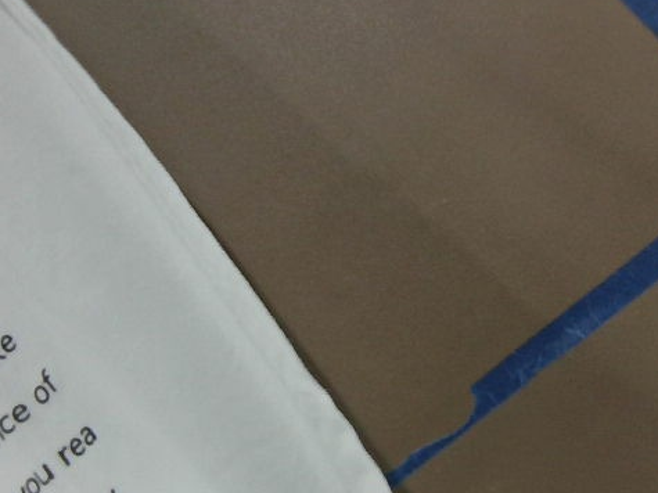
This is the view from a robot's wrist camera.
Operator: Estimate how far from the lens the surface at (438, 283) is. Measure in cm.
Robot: 20.4 cm from the camera.
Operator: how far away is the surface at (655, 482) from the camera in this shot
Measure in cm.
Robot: I'd say 18.4 cm.
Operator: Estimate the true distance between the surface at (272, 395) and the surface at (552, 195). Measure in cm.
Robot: roughly 11.0 cm
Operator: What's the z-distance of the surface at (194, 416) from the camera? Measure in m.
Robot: Roughly 0.213 m.
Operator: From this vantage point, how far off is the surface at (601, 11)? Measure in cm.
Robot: The depth is 20.0 cm.
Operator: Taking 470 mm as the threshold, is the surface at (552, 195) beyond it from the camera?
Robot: nope
